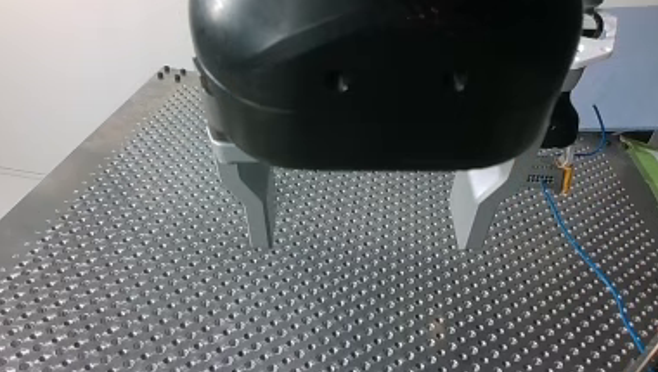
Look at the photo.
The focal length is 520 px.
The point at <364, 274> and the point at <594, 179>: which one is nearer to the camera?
the point at <364, 274>
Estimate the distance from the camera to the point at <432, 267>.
58.6 cm
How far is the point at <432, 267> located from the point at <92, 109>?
133.7 cm
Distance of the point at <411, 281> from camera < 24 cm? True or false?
false
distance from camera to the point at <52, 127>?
165.6 cm
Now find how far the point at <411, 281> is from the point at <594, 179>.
39.9 cm
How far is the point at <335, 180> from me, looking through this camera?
71.3 cm
